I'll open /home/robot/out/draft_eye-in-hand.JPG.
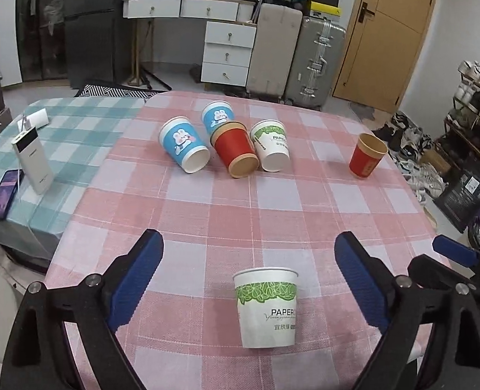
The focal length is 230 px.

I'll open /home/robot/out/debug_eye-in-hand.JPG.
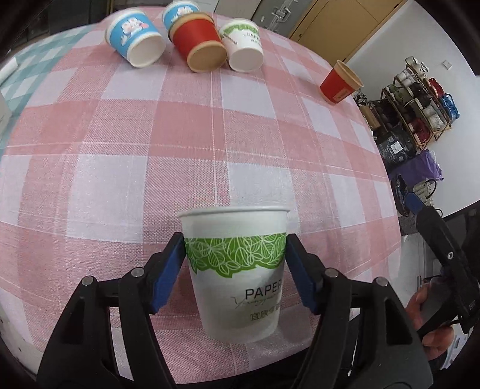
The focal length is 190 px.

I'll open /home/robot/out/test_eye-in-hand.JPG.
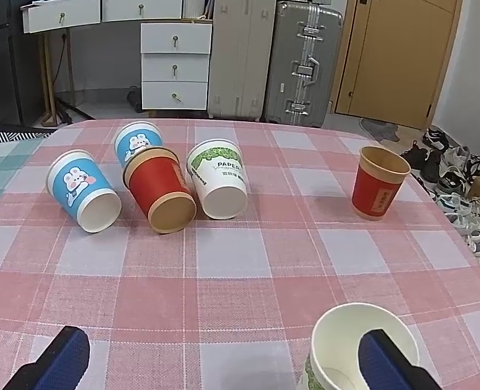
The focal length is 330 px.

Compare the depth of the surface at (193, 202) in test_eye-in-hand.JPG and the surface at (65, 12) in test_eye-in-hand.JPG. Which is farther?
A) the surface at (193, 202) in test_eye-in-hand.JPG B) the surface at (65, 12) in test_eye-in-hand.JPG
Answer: B
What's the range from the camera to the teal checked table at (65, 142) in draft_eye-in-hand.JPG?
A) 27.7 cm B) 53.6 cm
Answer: B
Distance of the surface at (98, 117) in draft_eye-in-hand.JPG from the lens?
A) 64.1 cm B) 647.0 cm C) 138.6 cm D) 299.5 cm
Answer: A
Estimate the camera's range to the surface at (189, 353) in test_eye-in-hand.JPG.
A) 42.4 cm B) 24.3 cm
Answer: B
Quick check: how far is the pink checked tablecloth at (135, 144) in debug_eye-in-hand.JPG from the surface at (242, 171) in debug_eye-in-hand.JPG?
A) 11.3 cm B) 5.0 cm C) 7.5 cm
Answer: A
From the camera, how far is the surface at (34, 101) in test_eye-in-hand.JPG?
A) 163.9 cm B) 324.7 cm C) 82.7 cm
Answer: A
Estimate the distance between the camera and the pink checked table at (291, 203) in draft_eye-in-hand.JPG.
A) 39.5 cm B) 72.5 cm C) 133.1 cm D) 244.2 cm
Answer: A
